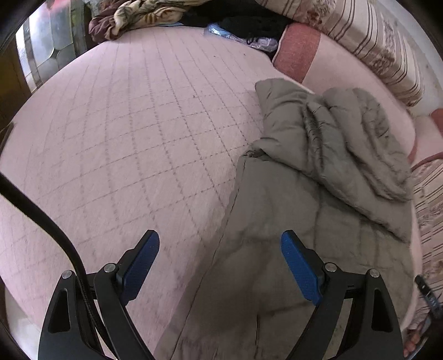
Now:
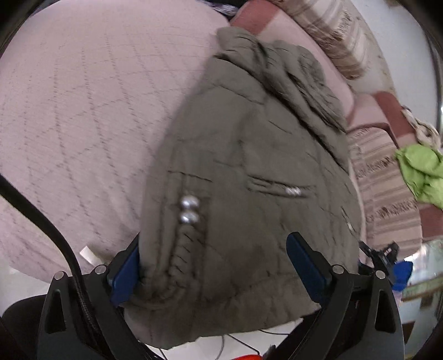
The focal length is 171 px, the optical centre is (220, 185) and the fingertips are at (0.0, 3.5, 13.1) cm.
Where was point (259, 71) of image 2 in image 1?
[310, 168]
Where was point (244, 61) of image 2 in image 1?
[290, 157]
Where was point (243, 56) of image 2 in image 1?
[288, 149]
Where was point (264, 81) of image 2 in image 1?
[319, 182]
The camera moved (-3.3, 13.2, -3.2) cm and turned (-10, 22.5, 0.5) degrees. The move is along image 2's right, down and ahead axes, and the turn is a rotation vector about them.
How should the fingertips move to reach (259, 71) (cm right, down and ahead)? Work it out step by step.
In image 1: (310, 168)
Lens distortion: too large to triangulate
Estimated depth ≈ 23.0 cm
Right of the camera ≈ 6.3 cm
Down from the camera ≈ -18.7 cm
Offset = (right, down, depth) − fingertips = (6.3, -18.7, 23.0) − (0.0, 3.5, 13.1) = (6.3, -22.2, 9.9) cm
Would the fingertips close on that exact spot? no
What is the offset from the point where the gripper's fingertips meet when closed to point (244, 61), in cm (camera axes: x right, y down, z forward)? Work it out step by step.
In image 1: (290, 157)
Lens distortion: too large to triangulate
Estimated depth ≈ 21.5 cm
Right of the camera ≈ 3.8 cm
Down from the camera ≈ -19.6 cm
Offset = (right, down, depth) − fingertips = (3.8, -19.6, 21.5) − (0.0, 3.5, 13.1) = (3.8, -23.1, 8.4) cm
Would the fingertips close on that exact spot? no
